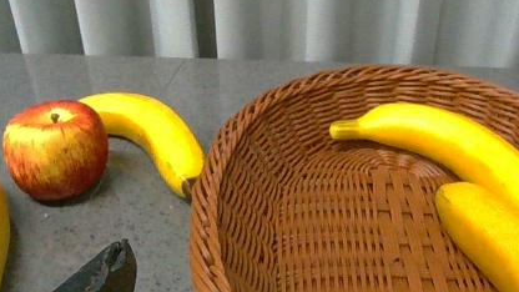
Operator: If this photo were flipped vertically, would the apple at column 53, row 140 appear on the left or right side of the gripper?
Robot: Left
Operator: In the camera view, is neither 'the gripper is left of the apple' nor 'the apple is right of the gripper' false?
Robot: No
